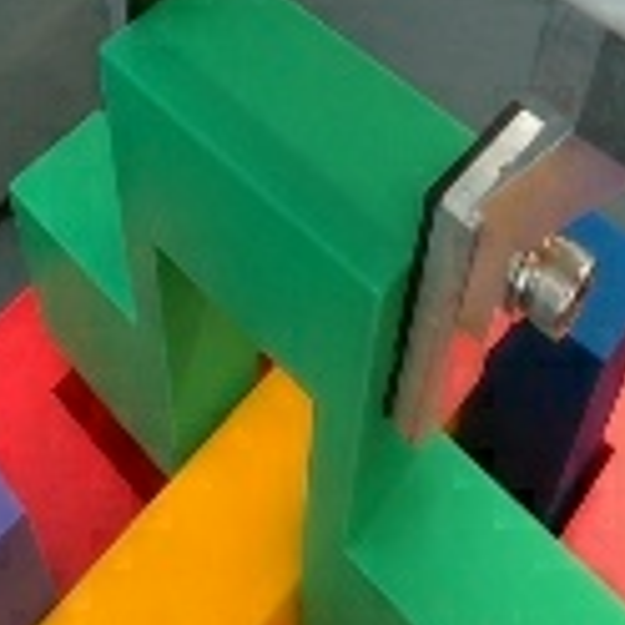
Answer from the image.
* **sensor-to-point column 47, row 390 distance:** 23.8 cm
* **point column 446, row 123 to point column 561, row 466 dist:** 8.9 cm
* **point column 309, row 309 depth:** 12.9 cm
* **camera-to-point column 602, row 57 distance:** 9.7 cm
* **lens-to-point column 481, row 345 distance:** 12.6 cm
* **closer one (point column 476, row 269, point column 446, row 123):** point column 476, row 269
